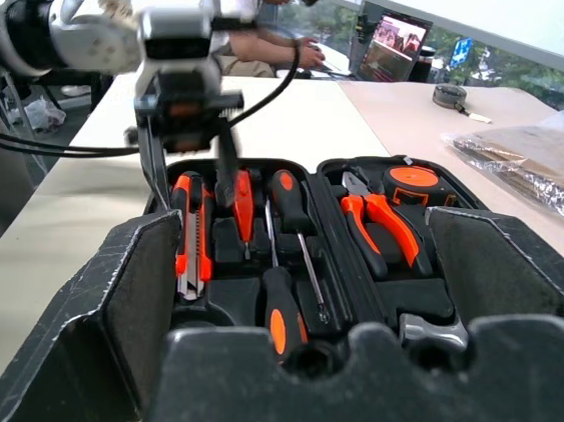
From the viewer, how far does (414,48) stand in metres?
1.060

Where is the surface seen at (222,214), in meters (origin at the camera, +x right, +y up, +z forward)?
(-0.052, -0.003, 0.350)

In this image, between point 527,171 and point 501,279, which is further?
point 527,171

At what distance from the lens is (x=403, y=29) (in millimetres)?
1117

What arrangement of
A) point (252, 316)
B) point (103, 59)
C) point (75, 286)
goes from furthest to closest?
point (103, 59) → point (252, 316) → point (75, 286)

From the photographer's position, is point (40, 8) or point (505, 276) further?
point (40, 8)

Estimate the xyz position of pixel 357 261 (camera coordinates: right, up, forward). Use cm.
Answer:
(5.5, -3.7, 29.0)

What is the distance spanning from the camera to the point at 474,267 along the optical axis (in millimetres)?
82

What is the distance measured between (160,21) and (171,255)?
194 mm

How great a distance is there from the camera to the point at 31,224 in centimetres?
33.8

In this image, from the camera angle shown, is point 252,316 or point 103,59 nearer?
point 252,316

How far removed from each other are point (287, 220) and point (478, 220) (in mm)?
252

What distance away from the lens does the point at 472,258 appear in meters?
0.082

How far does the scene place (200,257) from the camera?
0.290 meters

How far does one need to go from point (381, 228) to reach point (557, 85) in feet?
2.265

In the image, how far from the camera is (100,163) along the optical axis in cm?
43.3

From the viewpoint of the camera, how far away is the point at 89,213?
358 mm

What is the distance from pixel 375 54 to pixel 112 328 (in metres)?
1.360

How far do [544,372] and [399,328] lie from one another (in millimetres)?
225

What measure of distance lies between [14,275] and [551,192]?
20.16 inches

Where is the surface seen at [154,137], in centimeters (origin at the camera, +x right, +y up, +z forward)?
(-9.2, 5.3, 28.4)

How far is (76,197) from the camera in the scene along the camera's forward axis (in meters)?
0.375

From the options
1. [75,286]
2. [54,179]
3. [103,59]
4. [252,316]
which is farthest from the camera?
[54,179]
